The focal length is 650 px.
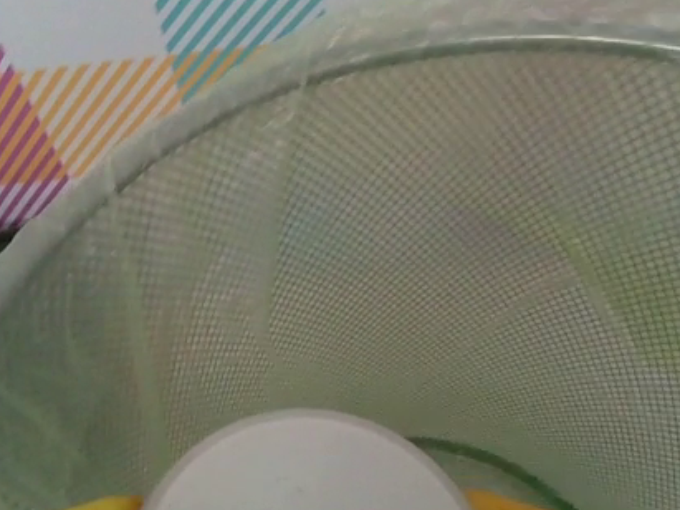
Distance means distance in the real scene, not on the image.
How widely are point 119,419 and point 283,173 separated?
8.5cm

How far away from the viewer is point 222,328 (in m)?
0.207

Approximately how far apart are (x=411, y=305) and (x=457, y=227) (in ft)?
0.115

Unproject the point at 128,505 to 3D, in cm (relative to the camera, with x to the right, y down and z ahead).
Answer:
(-2.8, 3.3, 8.2)

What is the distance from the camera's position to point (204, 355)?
20.7cm

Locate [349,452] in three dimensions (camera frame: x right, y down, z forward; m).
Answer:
(0.001, 0.024, 0.079)

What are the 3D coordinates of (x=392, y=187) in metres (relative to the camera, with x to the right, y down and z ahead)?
(0.016, -0.021, 0.205)

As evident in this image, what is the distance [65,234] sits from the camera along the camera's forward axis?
0.144 meters

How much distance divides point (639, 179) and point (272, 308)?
12.0 cm

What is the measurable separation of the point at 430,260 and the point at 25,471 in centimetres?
14.5

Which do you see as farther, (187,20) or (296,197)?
(187,20)

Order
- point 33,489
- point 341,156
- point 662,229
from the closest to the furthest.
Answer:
point 33,489 < point 341,156 < point 662,229

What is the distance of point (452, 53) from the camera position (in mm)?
178

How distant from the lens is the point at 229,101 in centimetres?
16.4

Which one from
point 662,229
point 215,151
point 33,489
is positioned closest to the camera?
point 33,489

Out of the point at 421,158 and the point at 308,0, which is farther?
the point at 308,0

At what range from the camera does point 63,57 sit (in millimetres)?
348

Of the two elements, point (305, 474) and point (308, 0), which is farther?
point (308, 0)

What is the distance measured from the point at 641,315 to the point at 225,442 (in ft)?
0.644

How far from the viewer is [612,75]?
18.1 centimetres

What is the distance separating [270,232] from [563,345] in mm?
128

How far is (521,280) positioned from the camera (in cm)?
23.9

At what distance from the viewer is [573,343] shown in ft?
0.826
